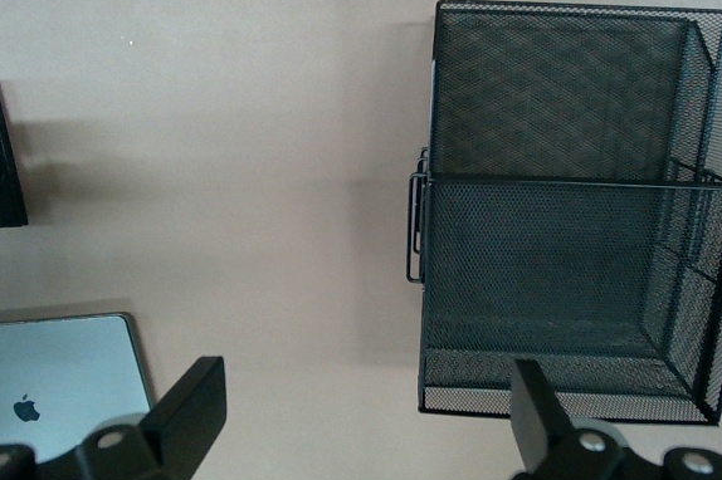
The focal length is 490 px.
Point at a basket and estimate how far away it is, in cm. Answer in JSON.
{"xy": [585, 218], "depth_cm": 50.6}
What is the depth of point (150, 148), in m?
0.512
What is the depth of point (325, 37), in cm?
47.9
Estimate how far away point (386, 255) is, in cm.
53.0
